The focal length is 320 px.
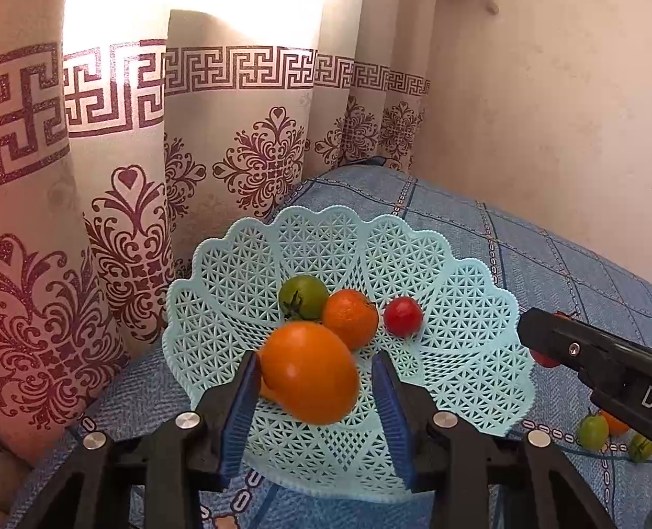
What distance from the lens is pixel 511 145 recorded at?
3.051 feet

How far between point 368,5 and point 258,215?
413 millimetres

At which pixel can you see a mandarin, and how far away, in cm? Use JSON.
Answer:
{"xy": [350, 317], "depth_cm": 19.3}

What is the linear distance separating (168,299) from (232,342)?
5.4cm

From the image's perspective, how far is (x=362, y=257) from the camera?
10.41 inches

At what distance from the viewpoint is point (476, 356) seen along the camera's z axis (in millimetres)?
194

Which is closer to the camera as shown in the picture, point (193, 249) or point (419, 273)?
point (419, 273)

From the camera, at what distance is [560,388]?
207 millimetres

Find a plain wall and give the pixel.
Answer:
(579, 120)

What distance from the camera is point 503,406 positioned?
14.2 cm

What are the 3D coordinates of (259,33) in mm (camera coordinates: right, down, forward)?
(-66, -243, 269)

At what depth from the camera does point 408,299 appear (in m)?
0.227

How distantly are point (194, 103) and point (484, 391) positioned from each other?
1.174ft

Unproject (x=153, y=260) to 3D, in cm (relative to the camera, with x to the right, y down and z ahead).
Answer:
(-11.1, -0.4, 18.7)

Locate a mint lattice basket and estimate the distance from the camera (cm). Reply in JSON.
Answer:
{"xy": [474, 355], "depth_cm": 19.6}

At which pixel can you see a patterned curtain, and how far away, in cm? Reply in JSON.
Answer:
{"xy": [56, 251], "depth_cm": 10.3}

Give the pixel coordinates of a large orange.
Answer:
[310, 374]

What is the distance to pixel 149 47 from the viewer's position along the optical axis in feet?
0.393

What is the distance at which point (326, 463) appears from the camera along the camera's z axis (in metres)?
0.132

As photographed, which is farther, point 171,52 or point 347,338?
point 171,52

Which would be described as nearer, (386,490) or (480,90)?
(386,490)

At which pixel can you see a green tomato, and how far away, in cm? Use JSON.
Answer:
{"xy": [303, 296], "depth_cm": 21.1}

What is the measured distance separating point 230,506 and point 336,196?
0.344 meters
